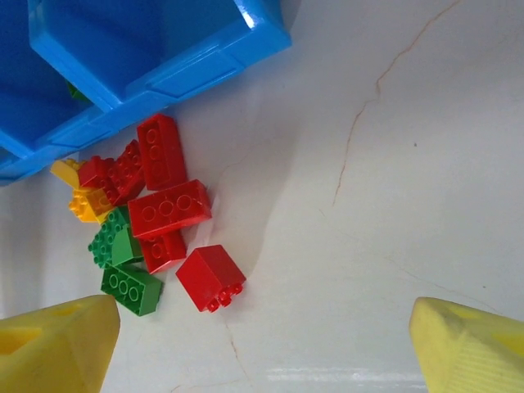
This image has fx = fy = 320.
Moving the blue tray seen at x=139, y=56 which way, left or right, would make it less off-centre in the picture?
right
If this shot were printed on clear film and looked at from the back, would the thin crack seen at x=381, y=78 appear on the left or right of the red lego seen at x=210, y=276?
left
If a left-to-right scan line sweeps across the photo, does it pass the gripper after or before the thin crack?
before
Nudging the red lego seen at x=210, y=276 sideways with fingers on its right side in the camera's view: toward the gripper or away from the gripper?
away from the gripper
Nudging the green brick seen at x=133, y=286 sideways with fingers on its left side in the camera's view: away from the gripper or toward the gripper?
toward the gripper
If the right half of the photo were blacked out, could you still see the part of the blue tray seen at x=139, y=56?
yes
